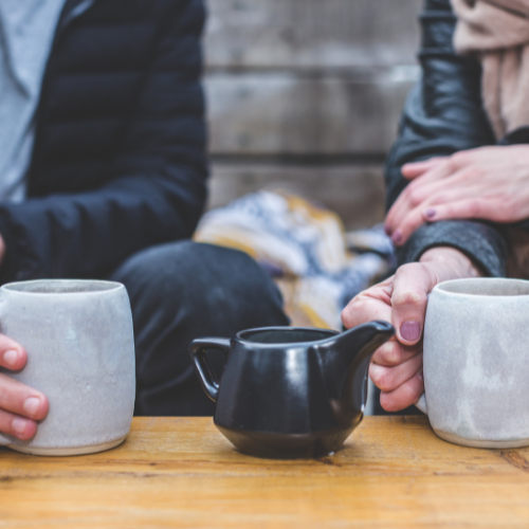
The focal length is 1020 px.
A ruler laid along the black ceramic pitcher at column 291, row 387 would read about 0.12 metres.
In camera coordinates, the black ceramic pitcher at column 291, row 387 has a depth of 0.63 metres.
